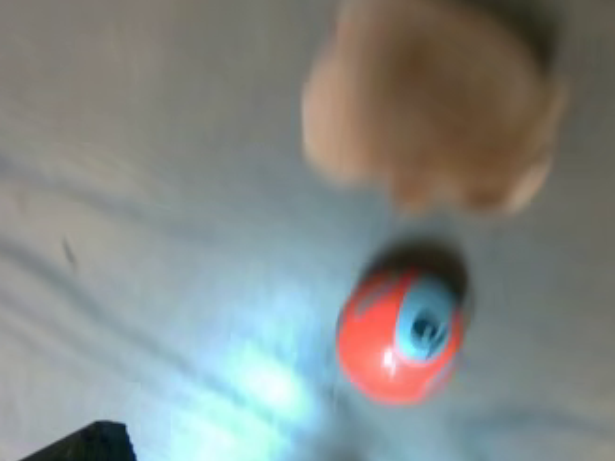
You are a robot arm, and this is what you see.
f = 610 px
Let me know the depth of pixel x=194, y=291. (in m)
Around 0.327m.
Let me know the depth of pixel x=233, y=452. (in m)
Around 0.333m.
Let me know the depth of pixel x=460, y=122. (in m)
Around 0.211m.
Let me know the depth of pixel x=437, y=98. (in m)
Around 0.209m.
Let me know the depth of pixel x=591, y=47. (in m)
Around 0.280m.
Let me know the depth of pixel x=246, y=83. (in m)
Around 0.312m.
